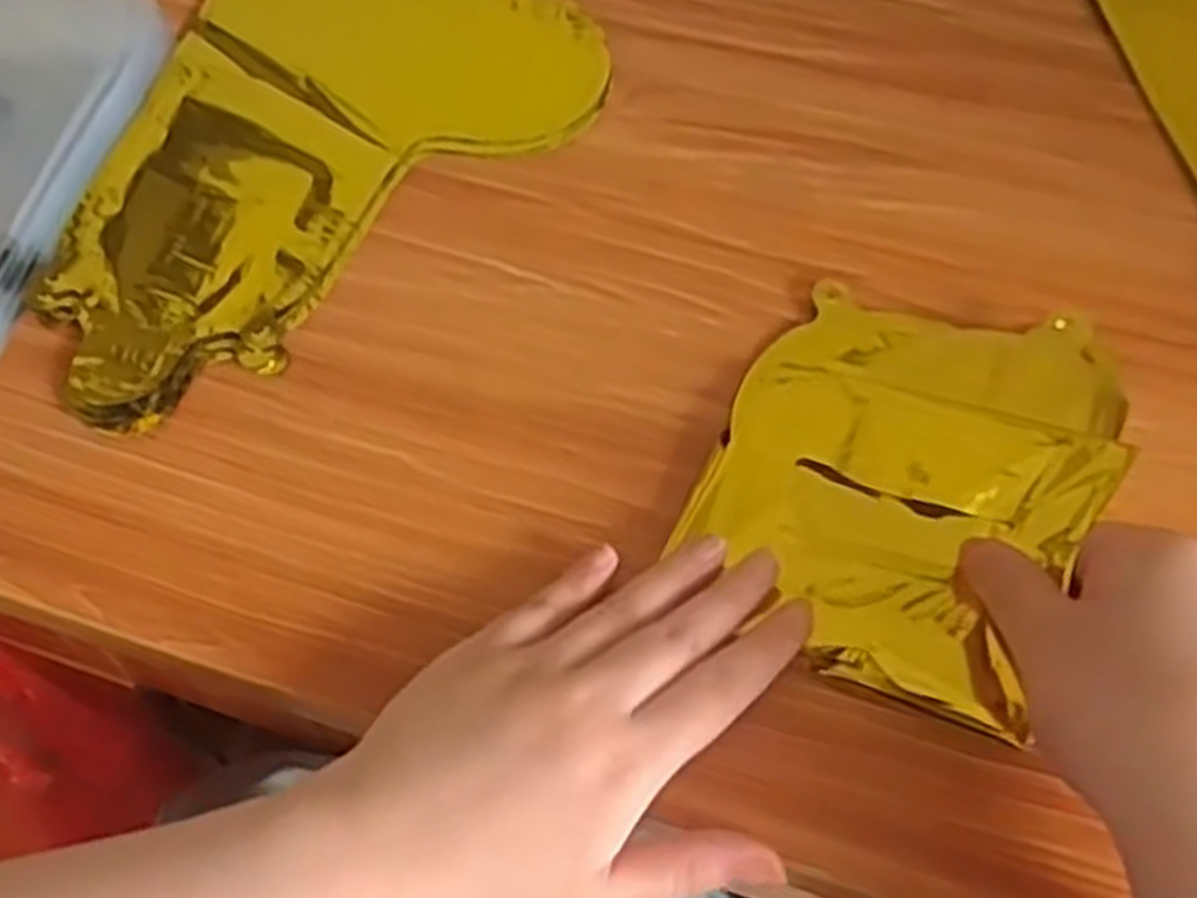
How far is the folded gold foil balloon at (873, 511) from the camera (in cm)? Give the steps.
Edge pixels: (1059, 318), (912, 703)
Actual span: about 14.1 cm
Span in pixels = sqrt((1059 - 912)^2 + (703 - 318)^2) = 412 px
Focal length: about 1120 px
Distance from the camera = focal length * actual span / span in pixels = 1120 * 14.1 / 412 = 38.3 cm
